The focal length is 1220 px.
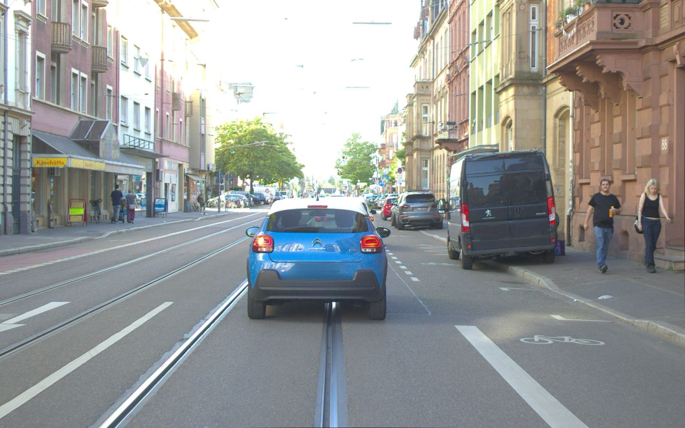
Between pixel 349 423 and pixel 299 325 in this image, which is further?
pixel 299 325

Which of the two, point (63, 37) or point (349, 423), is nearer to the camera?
point (349, 423)

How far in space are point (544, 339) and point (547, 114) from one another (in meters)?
26.2

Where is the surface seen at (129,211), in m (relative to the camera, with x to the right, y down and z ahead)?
(-9.87, 0.08, 57.32)

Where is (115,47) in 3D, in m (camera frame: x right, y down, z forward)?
(-10.60, -7.59, 57.73)

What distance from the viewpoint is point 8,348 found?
1198 cm

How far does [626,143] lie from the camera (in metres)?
28.3

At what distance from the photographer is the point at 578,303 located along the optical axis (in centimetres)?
1847

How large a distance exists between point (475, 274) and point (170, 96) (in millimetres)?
56027

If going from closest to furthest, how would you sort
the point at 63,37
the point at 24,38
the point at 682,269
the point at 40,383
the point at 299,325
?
1. the point at 40,383
2. the point at 299,325
3. the point at 682,269
4. the point at 24,38
5. the point at 63,37

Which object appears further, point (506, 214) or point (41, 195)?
point (41, 195)

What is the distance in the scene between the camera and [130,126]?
6366 cm

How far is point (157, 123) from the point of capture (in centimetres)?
7426

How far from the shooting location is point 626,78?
2794 cm

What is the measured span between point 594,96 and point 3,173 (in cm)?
2083

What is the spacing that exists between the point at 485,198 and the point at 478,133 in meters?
34.1

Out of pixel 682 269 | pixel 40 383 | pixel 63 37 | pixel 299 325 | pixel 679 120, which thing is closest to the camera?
pixel 40 383

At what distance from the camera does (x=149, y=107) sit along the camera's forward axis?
231 feet

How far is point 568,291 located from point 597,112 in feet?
44.2

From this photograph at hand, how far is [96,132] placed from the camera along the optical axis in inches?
2068

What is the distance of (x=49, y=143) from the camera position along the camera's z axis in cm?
4670

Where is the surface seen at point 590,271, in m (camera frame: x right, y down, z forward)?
(4.80, 1.19, 23.47)

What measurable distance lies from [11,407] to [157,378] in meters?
1.75
